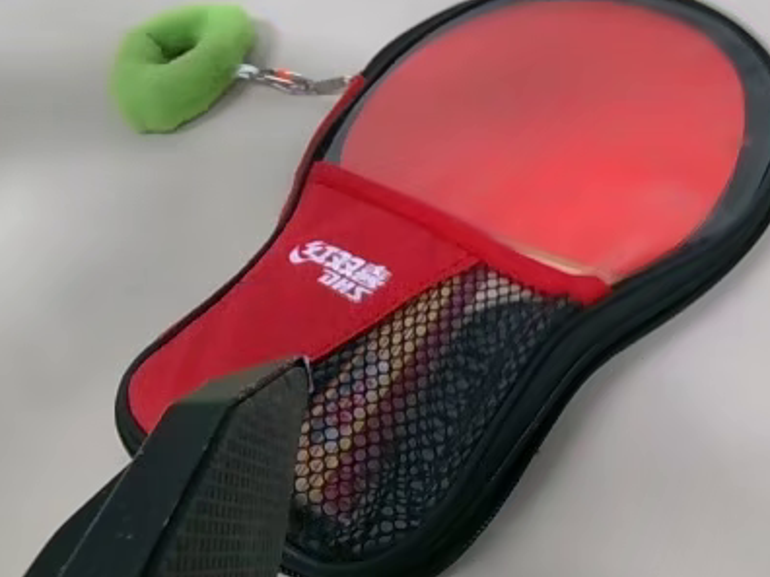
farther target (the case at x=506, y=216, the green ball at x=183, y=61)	green ball
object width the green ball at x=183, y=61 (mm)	71
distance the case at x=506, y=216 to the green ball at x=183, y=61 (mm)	174
